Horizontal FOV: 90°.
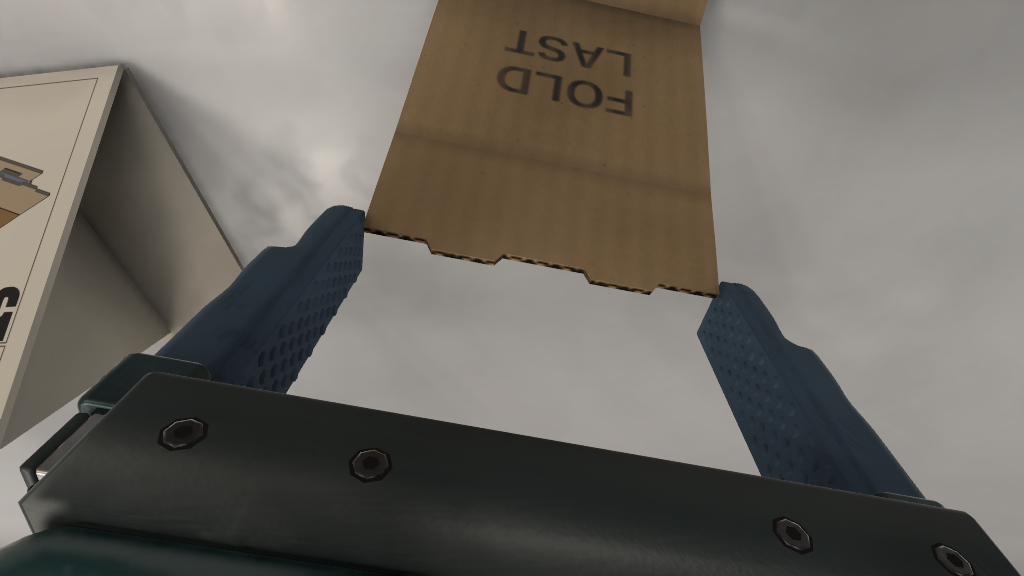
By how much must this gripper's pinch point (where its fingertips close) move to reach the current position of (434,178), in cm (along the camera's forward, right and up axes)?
(0.2, -3.2, 2.9)

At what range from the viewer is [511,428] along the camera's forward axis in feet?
1.412

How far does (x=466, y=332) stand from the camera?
359mm

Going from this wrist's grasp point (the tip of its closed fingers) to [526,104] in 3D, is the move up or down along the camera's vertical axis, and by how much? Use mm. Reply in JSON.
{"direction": "up", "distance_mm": 59}

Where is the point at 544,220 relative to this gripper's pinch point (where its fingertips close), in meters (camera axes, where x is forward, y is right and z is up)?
(0.000, 0.001, 0.016)

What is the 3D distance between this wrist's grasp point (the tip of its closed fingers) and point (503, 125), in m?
0.053

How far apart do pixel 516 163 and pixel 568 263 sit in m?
0.039

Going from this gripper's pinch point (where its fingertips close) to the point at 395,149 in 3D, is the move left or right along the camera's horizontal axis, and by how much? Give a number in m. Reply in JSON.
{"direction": "left", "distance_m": 0.044}

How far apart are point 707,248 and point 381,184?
0.100m

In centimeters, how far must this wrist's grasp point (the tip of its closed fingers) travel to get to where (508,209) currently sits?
2.2

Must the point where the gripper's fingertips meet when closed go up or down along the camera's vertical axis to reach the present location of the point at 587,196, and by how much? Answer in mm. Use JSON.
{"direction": "up", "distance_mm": 25}

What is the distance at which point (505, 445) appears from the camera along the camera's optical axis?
64mm

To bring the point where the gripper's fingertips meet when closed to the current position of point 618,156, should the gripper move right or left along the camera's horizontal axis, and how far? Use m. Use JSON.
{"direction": "right", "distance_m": 0.027}

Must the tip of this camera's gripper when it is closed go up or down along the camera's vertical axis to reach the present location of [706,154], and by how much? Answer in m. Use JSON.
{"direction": "up", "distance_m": 0.042}

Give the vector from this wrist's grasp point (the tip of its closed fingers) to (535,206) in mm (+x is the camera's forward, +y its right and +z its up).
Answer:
(2, -1, 21)

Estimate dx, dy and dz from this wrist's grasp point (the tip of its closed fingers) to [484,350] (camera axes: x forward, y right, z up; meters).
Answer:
(0.217, -0.028, -0.049)

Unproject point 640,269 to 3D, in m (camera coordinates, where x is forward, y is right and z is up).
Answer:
(0.149, 0.037, 0.005)

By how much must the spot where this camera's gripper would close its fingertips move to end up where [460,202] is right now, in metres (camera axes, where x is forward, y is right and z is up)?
(-0.001, -0.023, 0.021)

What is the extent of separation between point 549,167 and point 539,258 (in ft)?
0.114

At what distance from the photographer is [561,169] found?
0.537 feet
